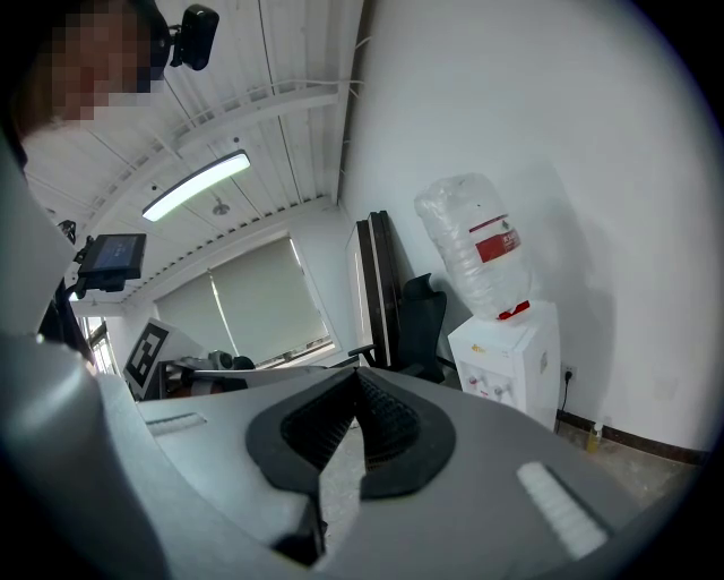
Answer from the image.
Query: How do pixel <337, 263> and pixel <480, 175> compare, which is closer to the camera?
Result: pixel <480, 175>
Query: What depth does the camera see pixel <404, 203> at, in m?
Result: 1.28
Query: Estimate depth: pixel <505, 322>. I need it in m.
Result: 0.41
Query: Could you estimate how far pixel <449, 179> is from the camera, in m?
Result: 0.39
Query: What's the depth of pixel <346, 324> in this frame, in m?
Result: 2.69
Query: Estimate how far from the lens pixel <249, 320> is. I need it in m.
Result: 2.64
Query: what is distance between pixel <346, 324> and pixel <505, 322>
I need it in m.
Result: 2.42
